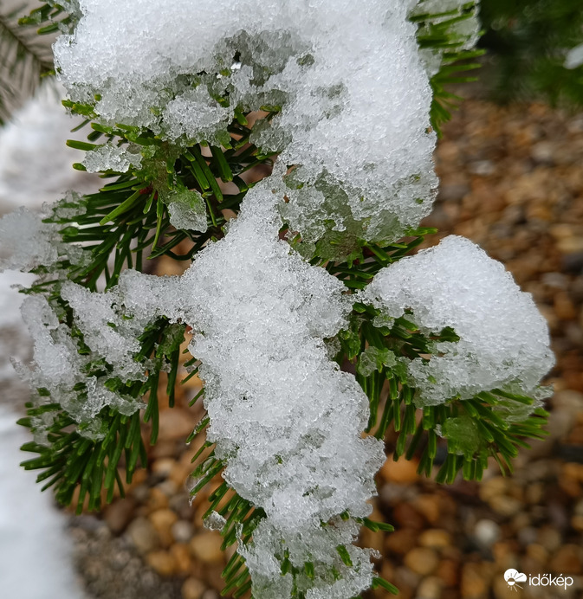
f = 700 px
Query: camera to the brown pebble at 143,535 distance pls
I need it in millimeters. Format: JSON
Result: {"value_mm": 331}
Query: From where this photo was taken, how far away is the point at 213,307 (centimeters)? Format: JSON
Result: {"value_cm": 18}
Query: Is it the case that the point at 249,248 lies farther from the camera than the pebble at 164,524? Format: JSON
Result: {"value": false}
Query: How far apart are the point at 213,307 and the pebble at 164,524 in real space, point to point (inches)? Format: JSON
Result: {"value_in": 8}
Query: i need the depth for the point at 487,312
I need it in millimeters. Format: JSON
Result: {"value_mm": 174}
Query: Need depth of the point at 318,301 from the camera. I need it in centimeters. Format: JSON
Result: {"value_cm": 18}
